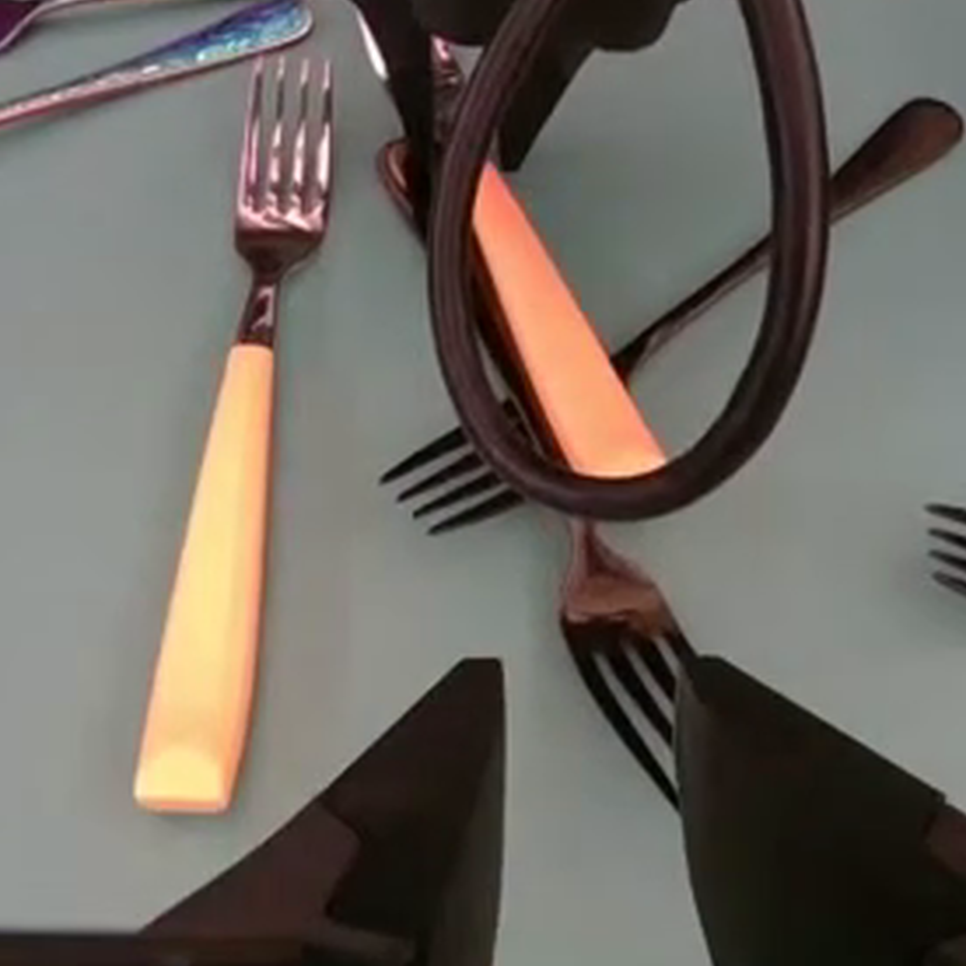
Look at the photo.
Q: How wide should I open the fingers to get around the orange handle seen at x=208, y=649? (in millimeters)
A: 19 mm
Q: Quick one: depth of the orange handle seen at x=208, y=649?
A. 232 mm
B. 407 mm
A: A
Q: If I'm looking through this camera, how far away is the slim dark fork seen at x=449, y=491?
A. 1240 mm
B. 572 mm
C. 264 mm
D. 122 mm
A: C
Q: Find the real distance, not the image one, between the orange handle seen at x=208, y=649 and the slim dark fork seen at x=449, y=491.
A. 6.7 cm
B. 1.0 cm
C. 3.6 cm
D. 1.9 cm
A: A
